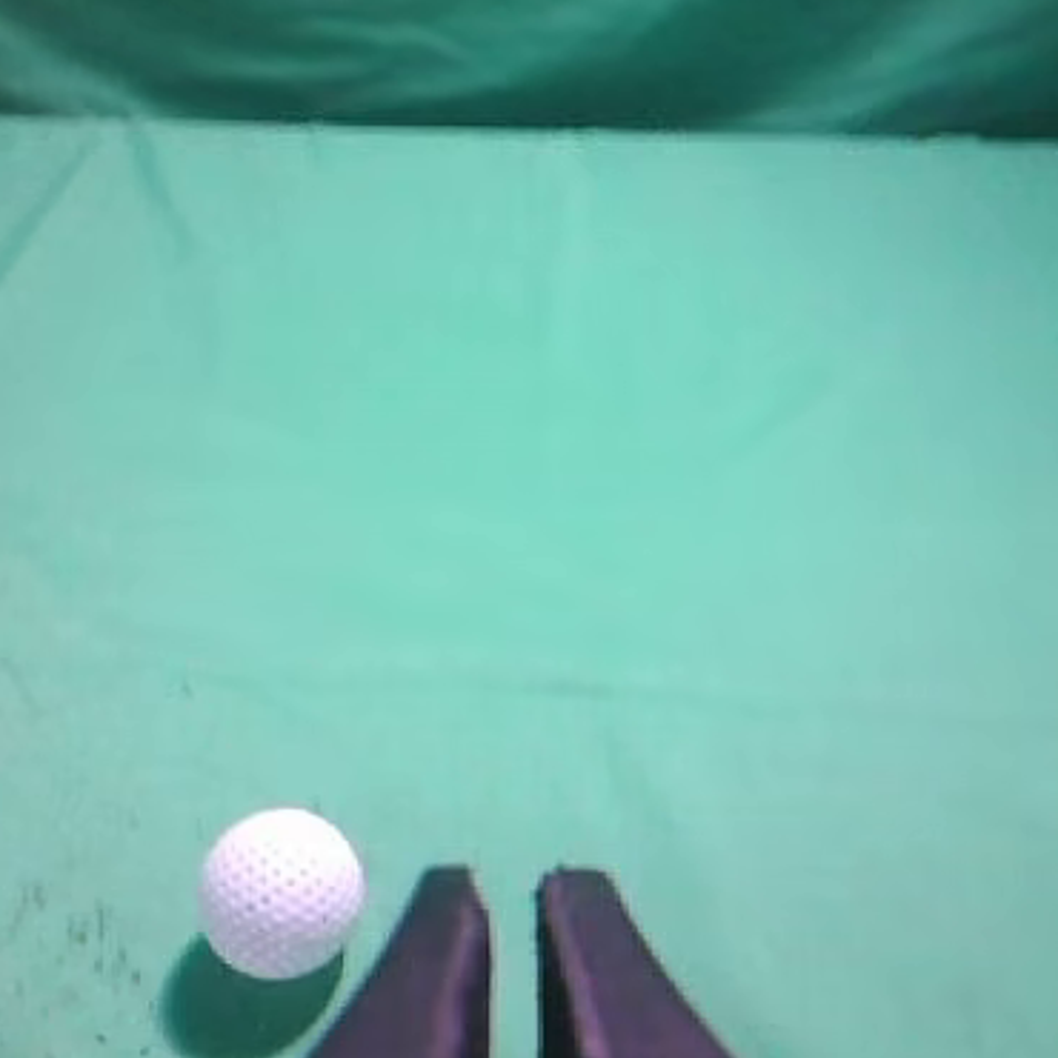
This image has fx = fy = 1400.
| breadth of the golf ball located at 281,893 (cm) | 3.8 |
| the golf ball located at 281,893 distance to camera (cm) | 32.6 |
